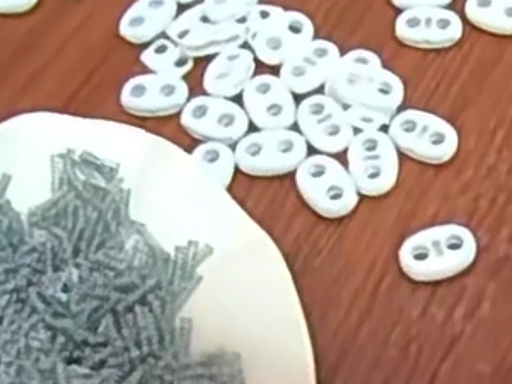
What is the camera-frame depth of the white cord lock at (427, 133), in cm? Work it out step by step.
Opposite edges: (388, 134), (458, 134)
Real size across the view: about 2.2 cm
Apparent size = 458 - 388 = 70 px
Focal length: about 1060 px
Distance = focal length * real size / apparent size = 1060 * 2.2 / 70 = 33.3 cm
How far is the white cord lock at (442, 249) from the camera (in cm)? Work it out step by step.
Opposite edges: (397, 252), (477, 252)
Real size across the view: about 2.4 cm
Apparent size = 477 - 397 = 80 px
Distance = focal length * real size / apparent size = 1060 * 2.4 / 80 = 31.8 cm
